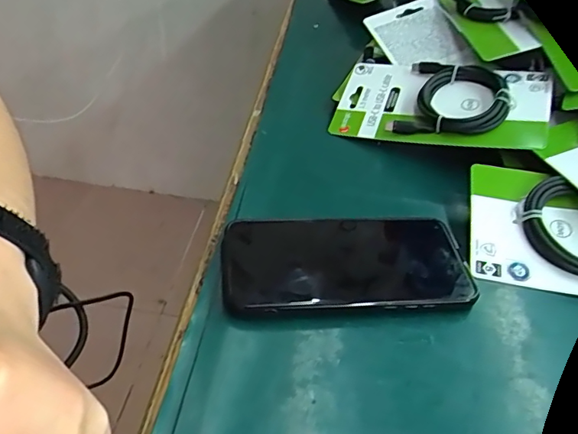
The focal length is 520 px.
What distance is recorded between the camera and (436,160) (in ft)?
1.505

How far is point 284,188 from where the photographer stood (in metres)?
0.554

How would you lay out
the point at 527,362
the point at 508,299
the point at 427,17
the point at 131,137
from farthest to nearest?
1. the point at 131,137
2. the point at 427,17
3. the point at 508,299
4. the point at 527,362

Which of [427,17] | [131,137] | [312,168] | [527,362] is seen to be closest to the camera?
[527,362]

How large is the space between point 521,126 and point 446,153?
0.063 m

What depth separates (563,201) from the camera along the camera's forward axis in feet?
1.249

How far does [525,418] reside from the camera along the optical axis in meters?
0.278

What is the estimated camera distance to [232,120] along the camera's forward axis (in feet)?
4.490

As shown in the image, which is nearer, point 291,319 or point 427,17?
point 291,319

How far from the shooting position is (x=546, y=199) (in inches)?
14.87

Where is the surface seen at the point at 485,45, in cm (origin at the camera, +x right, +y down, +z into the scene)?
(19.7, -17.2, 51.6)

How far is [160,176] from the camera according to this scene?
1.528 meters

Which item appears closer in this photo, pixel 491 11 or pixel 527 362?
pixel 527 362

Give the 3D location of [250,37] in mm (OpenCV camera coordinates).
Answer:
(-91, -424, 1221)

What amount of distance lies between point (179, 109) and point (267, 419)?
125.7 cm

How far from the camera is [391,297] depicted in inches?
12.53

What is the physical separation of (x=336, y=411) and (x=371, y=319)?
0.211 ft

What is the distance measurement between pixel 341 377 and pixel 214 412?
7.1 centimetres

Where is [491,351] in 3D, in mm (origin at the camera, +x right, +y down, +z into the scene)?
(120, 80, 307)

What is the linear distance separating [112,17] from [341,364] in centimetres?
130.0

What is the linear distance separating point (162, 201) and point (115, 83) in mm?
360

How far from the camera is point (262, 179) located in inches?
22.26
